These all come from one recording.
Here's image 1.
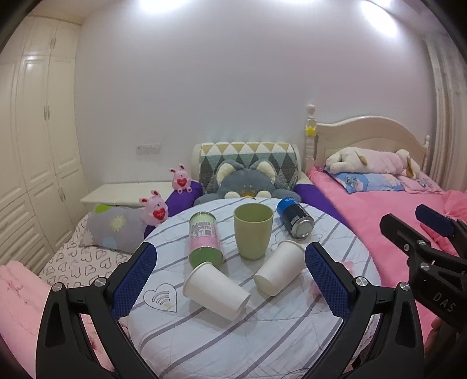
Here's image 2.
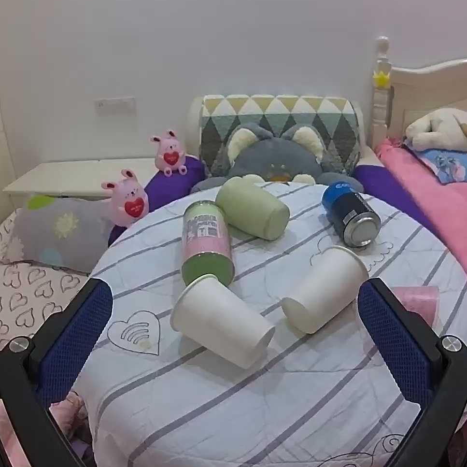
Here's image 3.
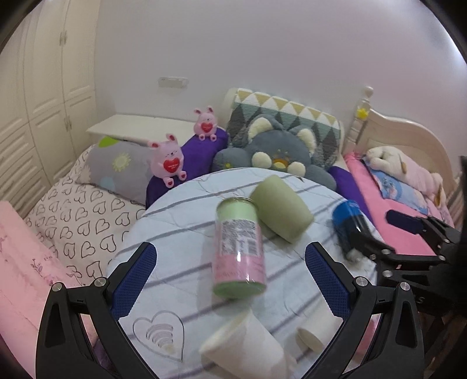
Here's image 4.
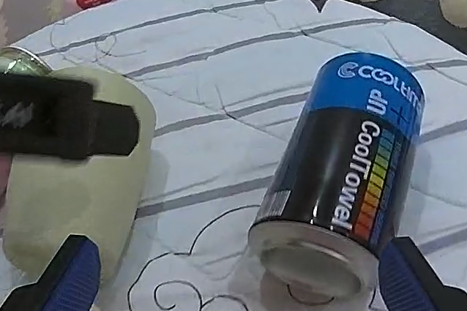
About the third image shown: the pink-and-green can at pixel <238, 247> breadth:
2 inches.
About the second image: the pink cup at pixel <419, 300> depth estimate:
10 inches.
